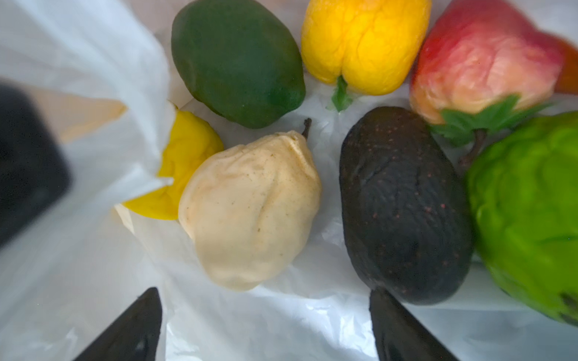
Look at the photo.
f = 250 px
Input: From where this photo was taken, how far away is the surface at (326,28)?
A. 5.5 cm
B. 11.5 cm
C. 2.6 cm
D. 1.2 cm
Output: B.
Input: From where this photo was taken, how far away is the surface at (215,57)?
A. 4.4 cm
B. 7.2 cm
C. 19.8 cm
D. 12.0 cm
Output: D.
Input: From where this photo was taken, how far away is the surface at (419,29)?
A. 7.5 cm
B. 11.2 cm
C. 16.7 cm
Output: B.
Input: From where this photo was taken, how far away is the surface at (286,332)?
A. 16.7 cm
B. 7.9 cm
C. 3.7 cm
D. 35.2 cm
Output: A.
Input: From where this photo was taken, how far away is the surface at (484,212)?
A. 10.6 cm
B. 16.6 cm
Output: A.
